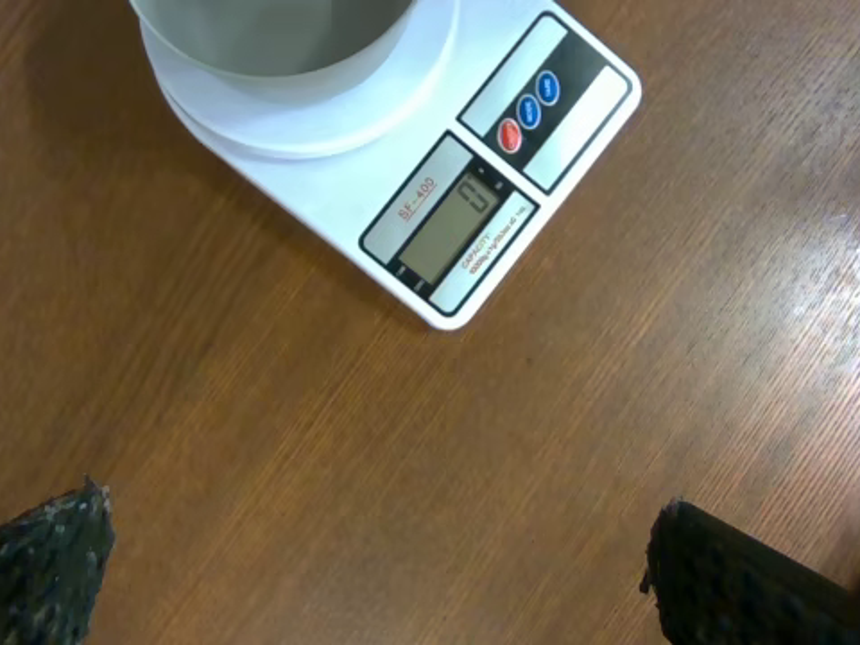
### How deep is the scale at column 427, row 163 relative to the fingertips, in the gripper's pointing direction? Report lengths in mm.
199 millimetres.

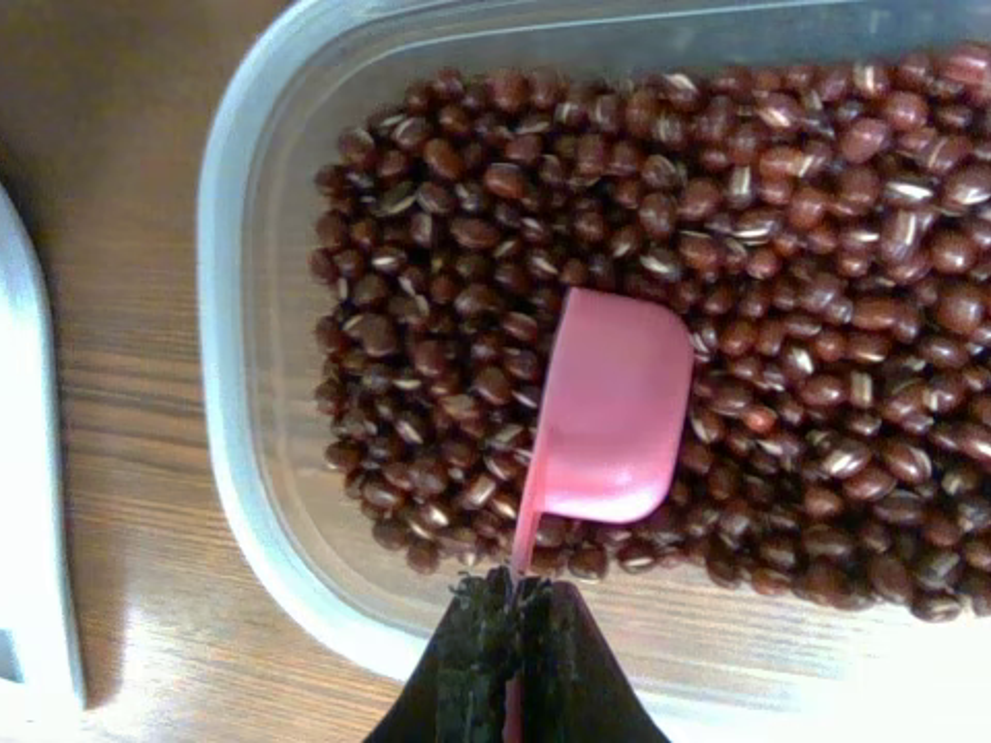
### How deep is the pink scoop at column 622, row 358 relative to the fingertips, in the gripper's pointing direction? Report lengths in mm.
36 millimetres.

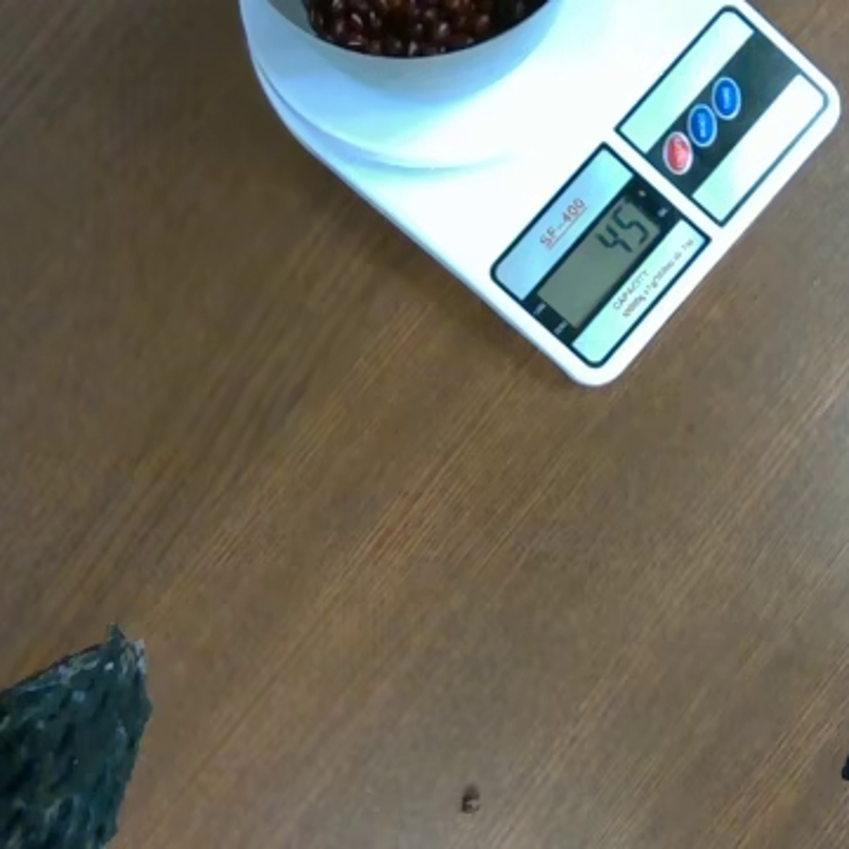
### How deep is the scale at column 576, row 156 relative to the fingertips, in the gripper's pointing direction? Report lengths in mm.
233 millimetres.

